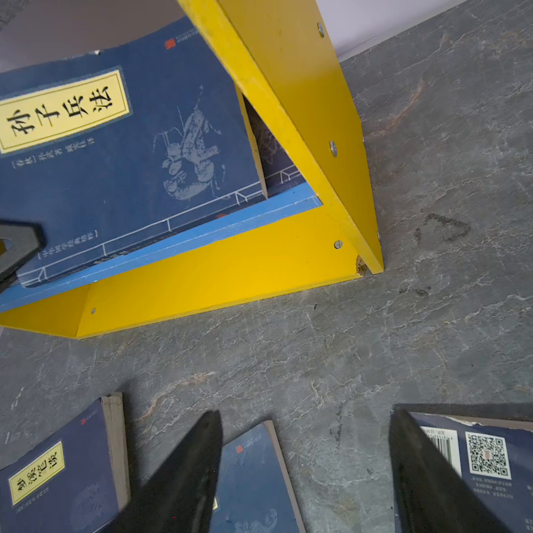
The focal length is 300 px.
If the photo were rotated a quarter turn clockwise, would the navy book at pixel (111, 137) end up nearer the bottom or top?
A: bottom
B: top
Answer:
B
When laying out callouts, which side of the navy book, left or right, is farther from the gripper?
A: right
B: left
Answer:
B
